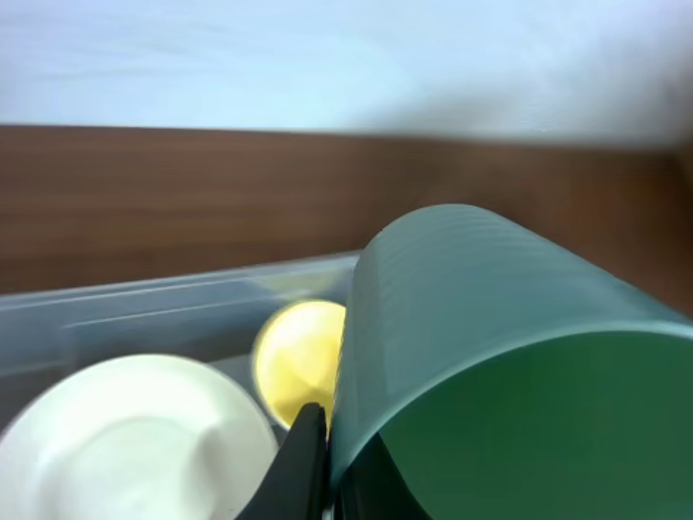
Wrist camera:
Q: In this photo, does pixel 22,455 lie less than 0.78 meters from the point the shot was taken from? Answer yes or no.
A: yes
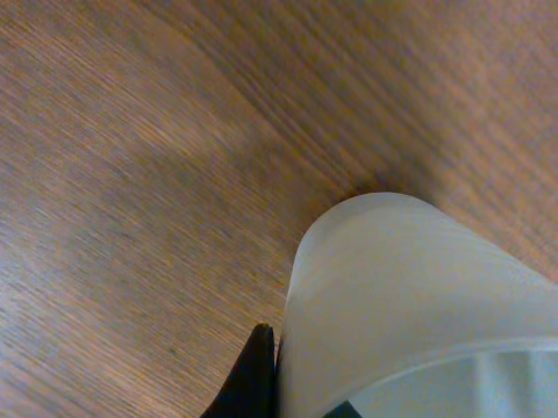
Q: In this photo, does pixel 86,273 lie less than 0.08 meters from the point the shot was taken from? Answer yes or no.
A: no
